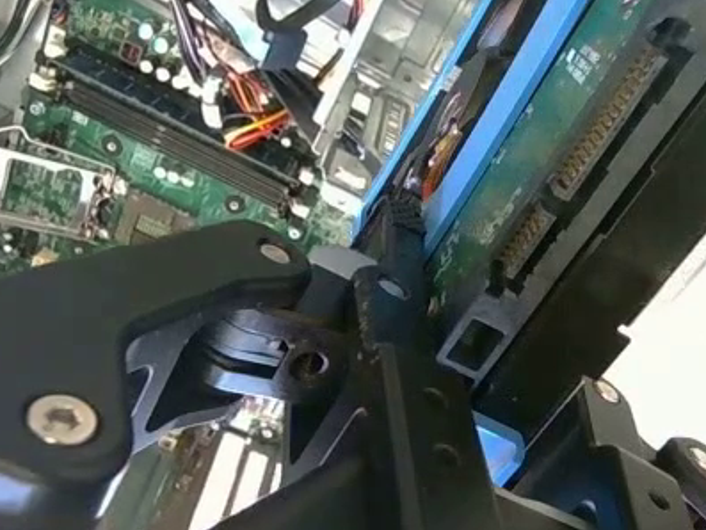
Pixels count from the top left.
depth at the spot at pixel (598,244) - 107 millimeters
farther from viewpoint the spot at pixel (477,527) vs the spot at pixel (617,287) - the spot at pixel (617,287)
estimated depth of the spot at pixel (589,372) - 116 millimeters
